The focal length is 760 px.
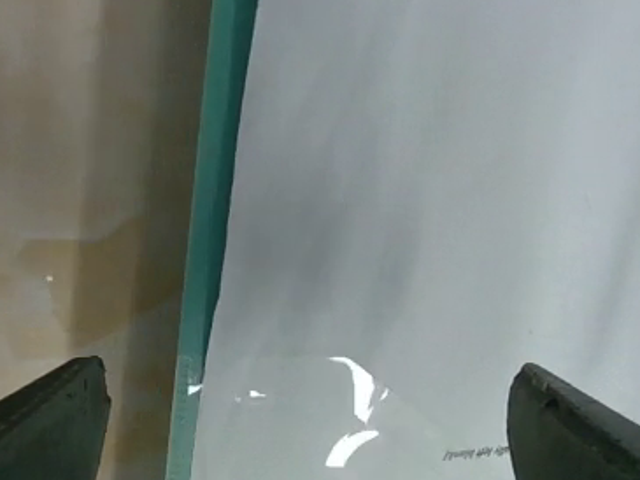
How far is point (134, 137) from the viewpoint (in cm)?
17.6

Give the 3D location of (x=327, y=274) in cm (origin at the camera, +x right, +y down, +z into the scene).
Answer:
(0.2, 0.9, 20.3)

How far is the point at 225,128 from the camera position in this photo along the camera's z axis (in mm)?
182

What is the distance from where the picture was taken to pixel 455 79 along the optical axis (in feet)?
0.67

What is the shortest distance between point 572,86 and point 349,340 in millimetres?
99

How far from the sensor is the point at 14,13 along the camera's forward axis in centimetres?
15.5

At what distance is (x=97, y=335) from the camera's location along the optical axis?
0.18m

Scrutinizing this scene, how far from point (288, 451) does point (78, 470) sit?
9.3cm

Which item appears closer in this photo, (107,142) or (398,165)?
(107,142)

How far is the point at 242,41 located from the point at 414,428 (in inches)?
5.05

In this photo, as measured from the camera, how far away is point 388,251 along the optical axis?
21.0 cm

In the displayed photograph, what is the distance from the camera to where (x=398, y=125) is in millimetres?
200

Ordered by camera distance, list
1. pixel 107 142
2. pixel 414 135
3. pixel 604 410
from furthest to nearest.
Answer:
1. pixel 414 135
2. pixel 107 142
3. pixel 604 410

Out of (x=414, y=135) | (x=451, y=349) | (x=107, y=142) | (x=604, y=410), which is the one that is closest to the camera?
(x=604, y=410)

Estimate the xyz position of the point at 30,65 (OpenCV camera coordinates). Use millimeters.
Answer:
(-61, -36, 160)

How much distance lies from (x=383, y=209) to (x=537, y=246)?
0.201ft

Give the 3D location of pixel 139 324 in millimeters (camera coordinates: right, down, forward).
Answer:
(-46, 22, 191)

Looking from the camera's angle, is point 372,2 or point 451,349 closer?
point 372,2

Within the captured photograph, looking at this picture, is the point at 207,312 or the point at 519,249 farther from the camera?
the point at 519,249

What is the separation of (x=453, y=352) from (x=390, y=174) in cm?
6.4

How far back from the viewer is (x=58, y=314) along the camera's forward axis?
17.8 centimetres

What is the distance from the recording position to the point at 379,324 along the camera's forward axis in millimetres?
216
